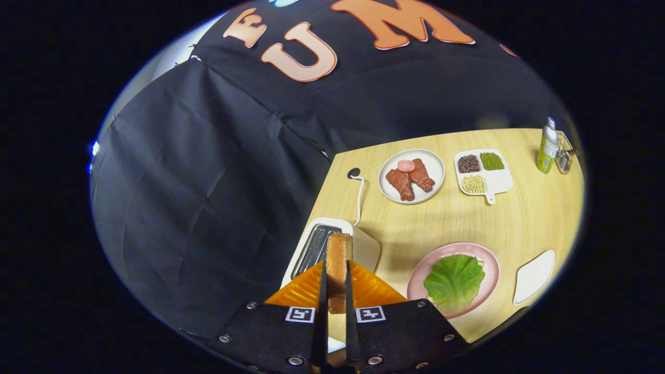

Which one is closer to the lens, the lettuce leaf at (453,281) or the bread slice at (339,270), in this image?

The bread slice is nearer.

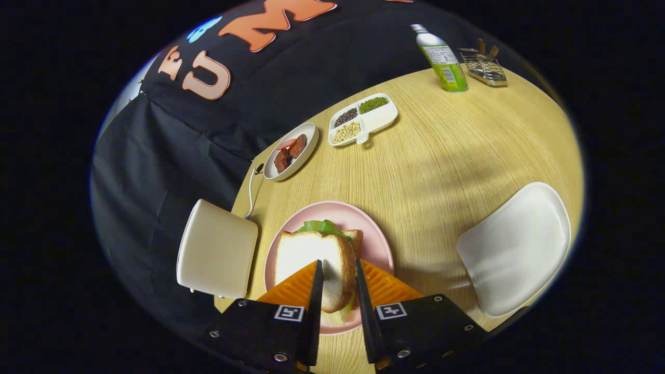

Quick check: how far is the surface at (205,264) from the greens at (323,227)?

That's roughly 25.2 cm.

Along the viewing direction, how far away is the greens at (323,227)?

The greens at (323,227) sits about 19.9 cm away.

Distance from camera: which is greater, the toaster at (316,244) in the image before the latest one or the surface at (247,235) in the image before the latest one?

I'd go with the surface at (247,235) in the image before the latest one.

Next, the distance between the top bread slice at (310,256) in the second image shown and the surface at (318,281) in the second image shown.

I'd say 5.5 cm.

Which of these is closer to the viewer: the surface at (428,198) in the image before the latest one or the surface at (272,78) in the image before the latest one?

The surface at (428,198) in the image before the latest one is closer to the camera.

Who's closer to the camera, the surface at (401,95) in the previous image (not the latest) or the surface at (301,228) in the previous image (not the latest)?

Closer: the surface at (401,95) in the previous image (not the latest)

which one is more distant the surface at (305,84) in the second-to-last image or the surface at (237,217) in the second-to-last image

My answer is the surface at (237,217) in the second-to-last image.

